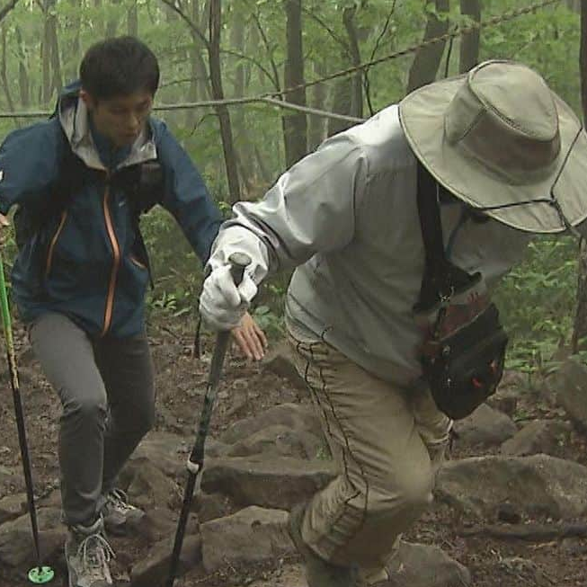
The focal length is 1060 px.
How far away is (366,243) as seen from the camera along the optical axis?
329 cm

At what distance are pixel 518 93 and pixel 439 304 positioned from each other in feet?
2.30

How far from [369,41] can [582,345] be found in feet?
28.3

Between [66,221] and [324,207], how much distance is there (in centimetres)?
138

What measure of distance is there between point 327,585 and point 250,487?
1.46 m

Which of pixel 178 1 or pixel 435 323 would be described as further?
pixel 178 1

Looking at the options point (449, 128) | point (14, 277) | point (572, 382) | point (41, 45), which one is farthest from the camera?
point (41, 45)

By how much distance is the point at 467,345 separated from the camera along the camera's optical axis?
338 cm

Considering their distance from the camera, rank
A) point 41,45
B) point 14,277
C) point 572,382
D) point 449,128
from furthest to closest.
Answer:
point 41,45 > point 572,382 > point 14,277 > point 449,128

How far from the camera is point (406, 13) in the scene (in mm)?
9912

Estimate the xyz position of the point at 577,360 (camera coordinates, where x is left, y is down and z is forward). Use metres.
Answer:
(-1.69, 0.40, 6.26)

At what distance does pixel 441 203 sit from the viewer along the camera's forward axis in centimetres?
321

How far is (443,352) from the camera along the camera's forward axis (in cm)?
336

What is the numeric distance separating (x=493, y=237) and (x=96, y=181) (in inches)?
62.0

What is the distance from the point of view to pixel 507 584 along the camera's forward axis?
444 cm

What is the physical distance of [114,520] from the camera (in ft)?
16.5

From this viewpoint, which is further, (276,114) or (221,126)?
(276,114)

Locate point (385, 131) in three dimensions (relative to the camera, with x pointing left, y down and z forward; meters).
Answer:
(-0.27, -0.48, 3.17)

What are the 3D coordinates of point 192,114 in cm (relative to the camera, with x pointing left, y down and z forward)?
(232, -412, 2478)

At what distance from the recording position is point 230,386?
7.77 m

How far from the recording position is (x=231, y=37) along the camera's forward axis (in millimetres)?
30230

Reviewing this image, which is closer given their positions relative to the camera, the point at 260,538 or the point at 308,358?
the point at 308,358

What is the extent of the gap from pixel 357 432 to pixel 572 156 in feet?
3.73
